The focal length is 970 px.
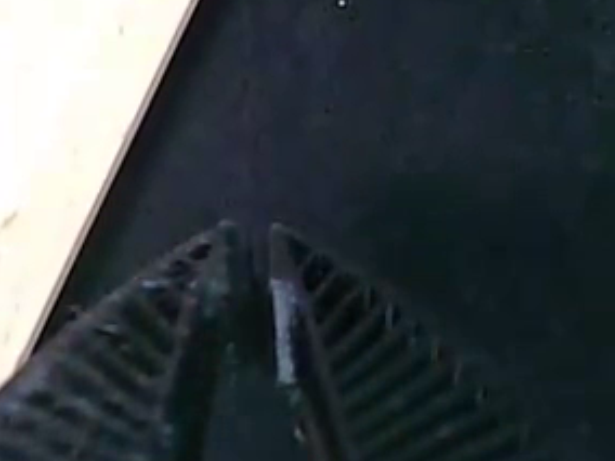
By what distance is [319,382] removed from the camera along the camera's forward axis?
107 millimetres

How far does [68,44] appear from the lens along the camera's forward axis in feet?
0.505

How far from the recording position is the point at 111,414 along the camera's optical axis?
10.1cm

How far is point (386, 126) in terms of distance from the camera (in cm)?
15.7

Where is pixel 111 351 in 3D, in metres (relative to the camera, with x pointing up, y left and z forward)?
(-0.013, 0.021, 0.110)

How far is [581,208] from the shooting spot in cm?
16.2

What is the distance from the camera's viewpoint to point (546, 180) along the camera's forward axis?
16.2 cm

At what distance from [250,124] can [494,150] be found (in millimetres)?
40

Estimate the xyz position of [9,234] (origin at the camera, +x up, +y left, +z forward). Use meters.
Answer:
(0.000, 0.046, 0.155)

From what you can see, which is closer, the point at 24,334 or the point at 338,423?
the point at 338,423

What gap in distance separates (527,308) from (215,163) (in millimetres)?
57

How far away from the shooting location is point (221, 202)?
157 mm

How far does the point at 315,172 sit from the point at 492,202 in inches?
1.20

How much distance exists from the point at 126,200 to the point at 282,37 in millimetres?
36

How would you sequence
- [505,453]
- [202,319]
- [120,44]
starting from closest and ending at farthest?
[505,453] < [202,319] < [120,44]

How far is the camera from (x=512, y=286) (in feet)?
0.537

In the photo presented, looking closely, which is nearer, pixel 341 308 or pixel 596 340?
pixel 341 308

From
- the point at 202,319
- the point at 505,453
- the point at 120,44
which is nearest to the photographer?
the point at 505,453

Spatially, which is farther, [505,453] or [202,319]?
[202,319]

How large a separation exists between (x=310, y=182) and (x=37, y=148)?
0.140 feet

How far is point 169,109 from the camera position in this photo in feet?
0.513

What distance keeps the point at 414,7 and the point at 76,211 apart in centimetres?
6.3

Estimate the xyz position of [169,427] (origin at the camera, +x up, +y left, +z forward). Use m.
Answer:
(-0.019, 0.014, 0.100)
